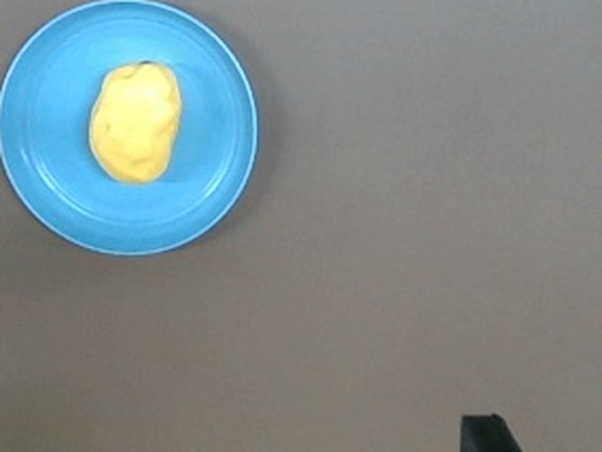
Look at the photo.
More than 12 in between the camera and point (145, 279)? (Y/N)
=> Y
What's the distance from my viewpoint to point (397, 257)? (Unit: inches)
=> approximately 26.6 in
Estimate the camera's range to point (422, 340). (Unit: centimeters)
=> approximately 69.6 cm
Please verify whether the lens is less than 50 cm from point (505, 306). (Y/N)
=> N
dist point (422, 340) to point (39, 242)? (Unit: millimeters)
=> approximately 323 mm
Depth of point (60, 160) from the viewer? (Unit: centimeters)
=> approximately 63.4 cm
